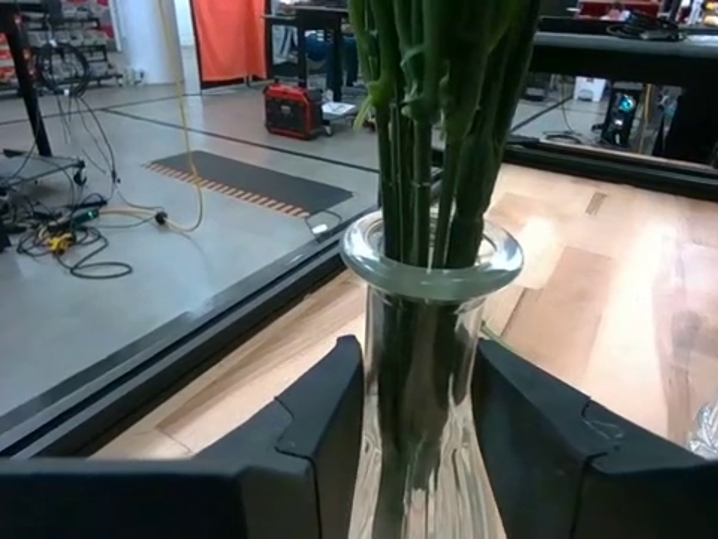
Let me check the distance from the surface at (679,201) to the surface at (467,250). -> Roughly 0.58 m.
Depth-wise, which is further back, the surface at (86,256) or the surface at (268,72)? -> The surface at (268,72).
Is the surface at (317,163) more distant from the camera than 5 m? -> No.
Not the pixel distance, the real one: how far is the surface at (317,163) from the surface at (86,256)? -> Roughly 1.66 m.
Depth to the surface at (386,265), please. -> Roughly 0.08 m.
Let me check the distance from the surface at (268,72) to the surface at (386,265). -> Roughly 5.91 m.
